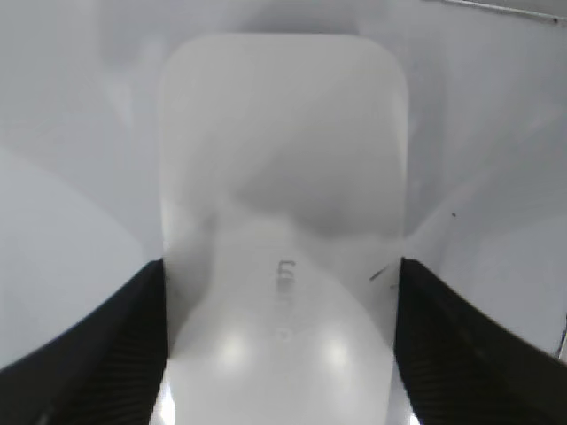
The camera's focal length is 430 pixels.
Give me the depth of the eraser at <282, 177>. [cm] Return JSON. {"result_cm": 10.4}
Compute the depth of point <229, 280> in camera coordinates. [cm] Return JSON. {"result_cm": 10.9}
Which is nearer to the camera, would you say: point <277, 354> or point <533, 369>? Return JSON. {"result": "point <533, 369>"}
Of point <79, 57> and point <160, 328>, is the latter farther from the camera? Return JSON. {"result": false}
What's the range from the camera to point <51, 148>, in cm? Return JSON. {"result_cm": 13.3}
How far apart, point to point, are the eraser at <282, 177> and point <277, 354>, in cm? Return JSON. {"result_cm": 4.6}
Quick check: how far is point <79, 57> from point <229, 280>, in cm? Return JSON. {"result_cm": 7.8}
